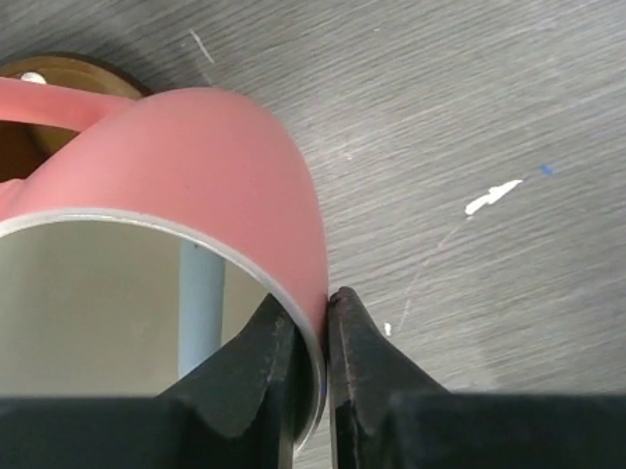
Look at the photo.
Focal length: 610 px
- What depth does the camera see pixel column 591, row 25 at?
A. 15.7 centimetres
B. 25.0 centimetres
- B
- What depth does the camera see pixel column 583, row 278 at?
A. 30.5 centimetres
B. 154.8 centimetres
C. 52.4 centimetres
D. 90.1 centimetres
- A
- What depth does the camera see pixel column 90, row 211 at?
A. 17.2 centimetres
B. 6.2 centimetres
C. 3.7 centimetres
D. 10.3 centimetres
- D
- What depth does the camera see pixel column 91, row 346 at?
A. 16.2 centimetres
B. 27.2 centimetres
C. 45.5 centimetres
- A
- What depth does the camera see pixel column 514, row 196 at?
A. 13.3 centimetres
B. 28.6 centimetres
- B
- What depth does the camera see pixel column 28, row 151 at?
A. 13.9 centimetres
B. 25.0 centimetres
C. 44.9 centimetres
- B
